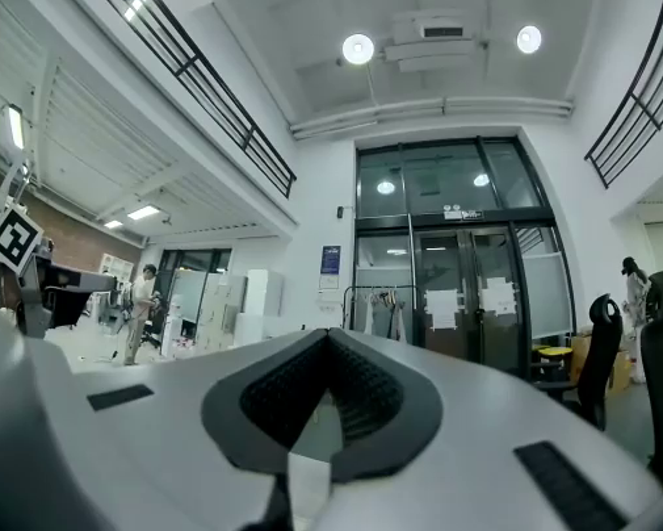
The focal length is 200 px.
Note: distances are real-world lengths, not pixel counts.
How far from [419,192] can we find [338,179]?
1397 millimetres

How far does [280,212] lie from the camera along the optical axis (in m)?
2.789

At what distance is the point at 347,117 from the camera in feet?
9.928

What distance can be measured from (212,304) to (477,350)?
3786 millimetres

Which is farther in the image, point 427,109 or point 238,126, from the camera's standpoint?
point 427,109

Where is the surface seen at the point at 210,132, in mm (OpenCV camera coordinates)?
(-1155, -1221, 1450)

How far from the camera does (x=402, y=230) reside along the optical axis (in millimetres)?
2890

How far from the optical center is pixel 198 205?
2788mm

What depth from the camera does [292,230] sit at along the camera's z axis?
3.129 metres

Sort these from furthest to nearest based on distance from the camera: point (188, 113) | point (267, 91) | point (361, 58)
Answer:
point (267, 91)
point (361, 58)
point (188, 113)

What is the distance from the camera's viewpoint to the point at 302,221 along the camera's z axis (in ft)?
10.442

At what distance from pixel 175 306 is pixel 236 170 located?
10.030 feet

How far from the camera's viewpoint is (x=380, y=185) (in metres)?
3.244

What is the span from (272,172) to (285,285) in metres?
1.782

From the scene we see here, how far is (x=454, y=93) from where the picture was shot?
276.1 centimetres

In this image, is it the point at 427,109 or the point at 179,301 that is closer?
the point at 427,109

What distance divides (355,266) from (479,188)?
2.441m

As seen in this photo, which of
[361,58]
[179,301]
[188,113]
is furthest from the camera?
[179,301]

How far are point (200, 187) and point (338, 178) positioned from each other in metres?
2.171

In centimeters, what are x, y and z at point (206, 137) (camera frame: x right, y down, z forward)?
(-122.2, -120.0, 149.4)

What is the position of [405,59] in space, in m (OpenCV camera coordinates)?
(1.217, -3.255, 2.095)

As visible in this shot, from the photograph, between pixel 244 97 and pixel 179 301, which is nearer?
pixel 244 97

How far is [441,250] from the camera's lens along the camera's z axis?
2650 mm
